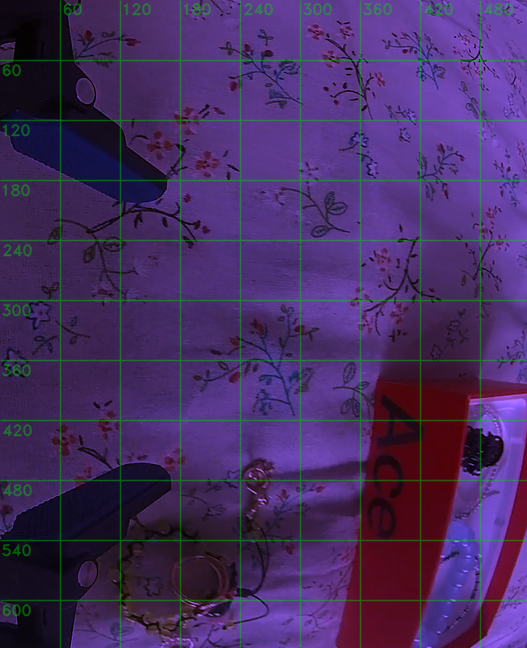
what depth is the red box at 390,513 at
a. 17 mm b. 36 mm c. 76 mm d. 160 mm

d. 160 mm

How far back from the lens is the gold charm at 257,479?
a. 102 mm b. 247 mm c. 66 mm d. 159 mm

d. 159 mm

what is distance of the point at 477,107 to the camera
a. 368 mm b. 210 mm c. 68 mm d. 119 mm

b. 210 mm

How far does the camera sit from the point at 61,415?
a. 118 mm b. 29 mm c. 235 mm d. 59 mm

a. 118 mm

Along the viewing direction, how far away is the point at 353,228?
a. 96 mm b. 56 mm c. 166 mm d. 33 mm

c. 166 mm

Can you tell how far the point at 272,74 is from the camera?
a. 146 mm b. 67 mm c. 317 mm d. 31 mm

a. 146 mm

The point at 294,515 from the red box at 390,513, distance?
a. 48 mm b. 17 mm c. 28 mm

a. 48 mm

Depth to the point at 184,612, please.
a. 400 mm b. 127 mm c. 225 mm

b. 127 mm

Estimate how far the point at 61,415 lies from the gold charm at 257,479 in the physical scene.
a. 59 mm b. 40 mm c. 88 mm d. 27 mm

c. 88 mm

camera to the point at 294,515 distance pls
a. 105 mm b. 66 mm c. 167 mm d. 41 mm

c. 167 mm

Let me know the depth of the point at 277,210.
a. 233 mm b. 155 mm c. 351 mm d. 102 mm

b. 155 mm

